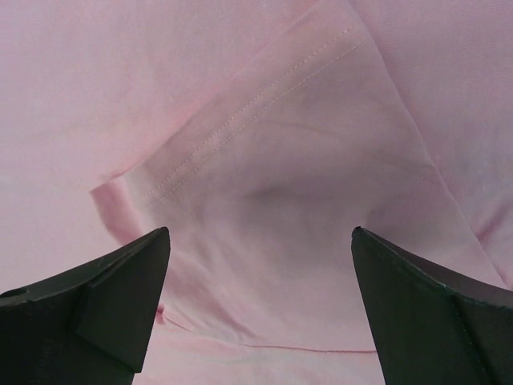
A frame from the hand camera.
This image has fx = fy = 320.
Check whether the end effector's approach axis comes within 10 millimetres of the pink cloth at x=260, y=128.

No.

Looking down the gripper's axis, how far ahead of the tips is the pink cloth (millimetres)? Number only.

46

